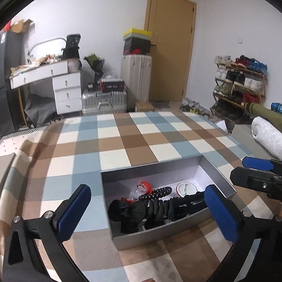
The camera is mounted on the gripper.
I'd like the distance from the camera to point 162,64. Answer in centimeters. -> 185.3
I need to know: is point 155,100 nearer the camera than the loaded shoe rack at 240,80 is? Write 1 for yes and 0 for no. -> 0
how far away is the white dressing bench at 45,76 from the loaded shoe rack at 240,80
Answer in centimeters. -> 206.7
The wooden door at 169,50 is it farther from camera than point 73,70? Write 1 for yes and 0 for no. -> 1
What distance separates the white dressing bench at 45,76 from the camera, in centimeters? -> 105.0
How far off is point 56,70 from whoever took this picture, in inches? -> 42.3
